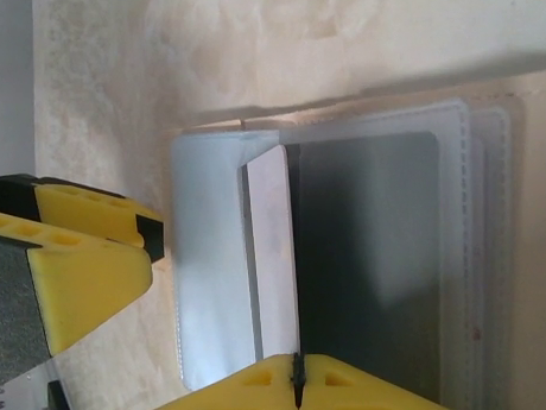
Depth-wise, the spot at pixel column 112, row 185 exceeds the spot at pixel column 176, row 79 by 3.5 in.
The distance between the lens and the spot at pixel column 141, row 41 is 9.1 in.
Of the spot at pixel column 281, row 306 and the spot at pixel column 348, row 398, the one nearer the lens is the spot at pixel column 348, row 398.
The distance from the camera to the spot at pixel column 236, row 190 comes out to 5.5 in.
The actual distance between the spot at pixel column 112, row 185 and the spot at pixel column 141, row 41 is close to 3.8 in.
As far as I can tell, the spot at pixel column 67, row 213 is 8.1 in from the camera.
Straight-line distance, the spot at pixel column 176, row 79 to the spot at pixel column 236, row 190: 3.3 in.
